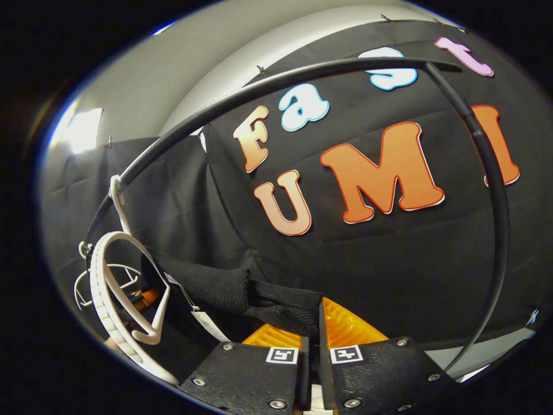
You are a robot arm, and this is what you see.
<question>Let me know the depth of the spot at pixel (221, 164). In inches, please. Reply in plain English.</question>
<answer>The depth of the spot at pixel (221, 164) is 47.4in.</answer>
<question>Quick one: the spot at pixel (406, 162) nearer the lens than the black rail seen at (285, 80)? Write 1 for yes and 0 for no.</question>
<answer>0</answer>
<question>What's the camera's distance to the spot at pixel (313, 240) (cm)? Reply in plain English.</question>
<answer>The z-distance from the camera to the spot at pixel (313, 240) is 80.4cm.</answer>
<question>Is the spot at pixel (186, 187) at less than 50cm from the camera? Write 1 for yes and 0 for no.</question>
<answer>0</answer>
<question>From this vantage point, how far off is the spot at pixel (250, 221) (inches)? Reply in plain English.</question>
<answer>The distance between the lens and the spot at pixel (250, 221) is 42.2in.</answer>
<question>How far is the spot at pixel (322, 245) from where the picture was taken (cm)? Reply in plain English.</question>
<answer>The distance between the lens and the spot at pixel (322, 245) is 77.7cm.</answer>
